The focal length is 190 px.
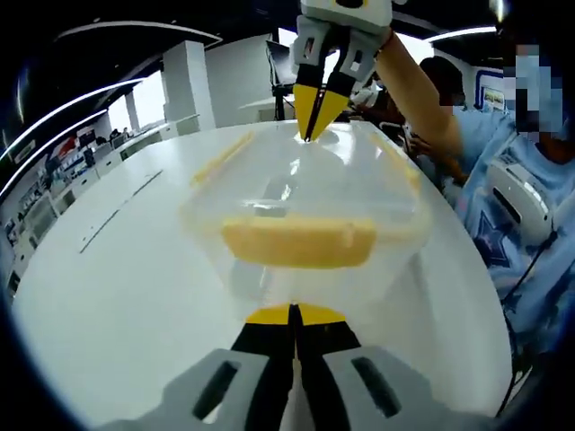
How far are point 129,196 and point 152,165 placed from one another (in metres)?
0.203

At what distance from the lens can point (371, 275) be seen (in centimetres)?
13.7

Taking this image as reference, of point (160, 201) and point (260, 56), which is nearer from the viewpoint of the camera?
point (160, 201)

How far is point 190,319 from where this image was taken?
11.2 cm

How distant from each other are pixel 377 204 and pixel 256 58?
472.0 centimetres

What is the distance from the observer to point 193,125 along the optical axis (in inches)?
131.32

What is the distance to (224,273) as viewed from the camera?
0.486 feet

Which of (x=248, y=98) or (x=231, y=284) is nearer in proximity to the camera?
(x=231, y=284)

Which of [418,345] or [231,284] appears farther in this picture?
[231,284]

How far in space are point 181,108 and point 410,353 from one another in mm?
4740

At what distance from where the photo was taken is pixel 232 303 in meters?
0.126

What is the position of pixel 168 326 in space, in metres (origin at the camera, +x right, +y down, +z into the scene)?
(-0.096, 0.087, 0.104)

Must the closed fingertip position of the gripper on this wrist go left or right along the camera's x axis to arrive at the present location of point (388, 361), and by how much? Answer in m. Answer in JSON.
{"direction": "right", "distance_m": 0.035}

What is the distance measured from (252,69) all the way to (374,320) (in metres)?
4.787

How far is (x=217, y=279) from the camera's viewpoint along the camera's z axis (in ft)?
0.469

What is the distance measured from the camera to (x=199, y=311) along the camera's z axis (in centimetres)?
11.9

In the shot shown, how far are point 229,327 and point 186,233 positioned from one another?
0.417 ft

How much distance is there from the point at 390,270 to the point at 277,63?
89.9cm

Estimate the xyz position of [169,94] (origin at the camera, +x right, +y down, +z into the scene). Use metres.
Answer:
(-2.829, -2.747, 3.014)

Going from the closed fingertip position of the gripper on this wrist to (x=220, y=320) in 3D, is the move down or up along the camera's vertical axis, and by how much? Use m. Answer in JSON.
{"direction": "down", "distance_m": 0.026}

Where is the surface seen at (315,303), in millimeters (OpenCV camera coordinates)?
(17, 63, 123)

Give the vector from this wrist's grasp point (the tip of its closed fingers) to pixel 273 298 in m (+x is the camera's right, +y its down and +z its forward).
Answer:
(-0.011, 0.011, 0.004)

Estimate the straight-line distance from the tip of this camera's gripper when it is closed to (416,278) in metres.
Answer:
0.105

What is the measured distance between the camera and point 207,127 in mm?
3719

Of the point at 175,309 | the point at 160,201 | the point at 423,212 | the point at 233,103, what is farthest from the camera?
the point at 233,103

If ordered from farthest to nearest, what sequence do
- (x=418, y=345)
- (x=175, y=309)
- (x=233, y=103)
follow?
(x=233, y=103) > (x=175, y=309) > (x=418, y=345)

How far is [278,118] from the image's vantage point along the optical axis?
2.927ft
